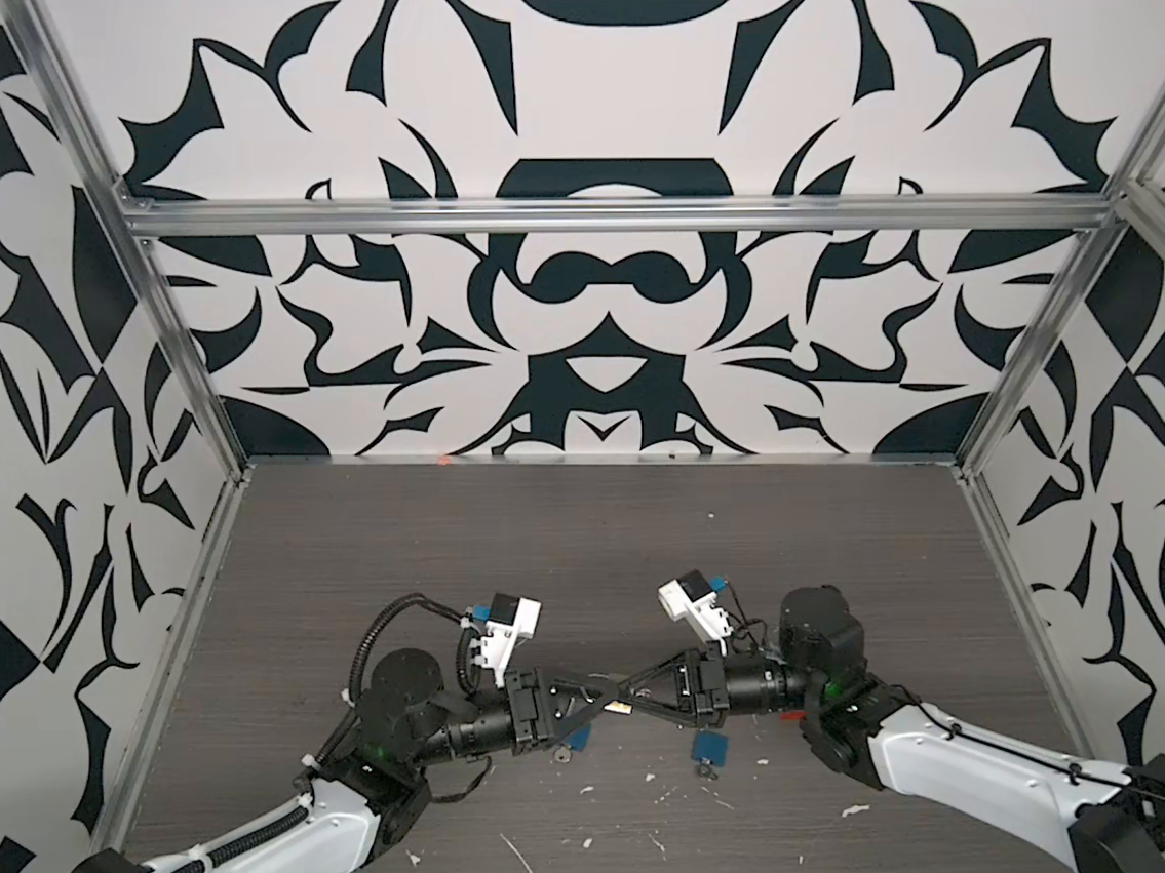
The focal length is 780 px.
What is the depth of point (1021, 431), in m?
1.178
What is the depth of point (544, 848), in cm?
86.7
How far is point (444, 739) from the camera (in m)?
0.677
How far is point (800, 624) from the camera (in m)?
0.658
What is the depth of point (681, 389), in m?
1.193
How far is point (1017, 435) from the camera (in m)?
1.187
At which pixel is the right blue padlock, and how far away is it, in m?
(711, 749), 0.941 m
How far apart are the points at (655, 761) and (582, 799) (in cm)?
9.8
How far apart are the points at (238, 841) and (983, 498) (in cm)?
120.7
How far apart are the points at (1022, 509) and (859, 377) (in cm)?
31.0
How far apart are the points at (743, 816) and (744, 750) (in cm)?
8.2
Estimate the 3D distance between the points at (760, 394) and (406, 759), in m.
0.813
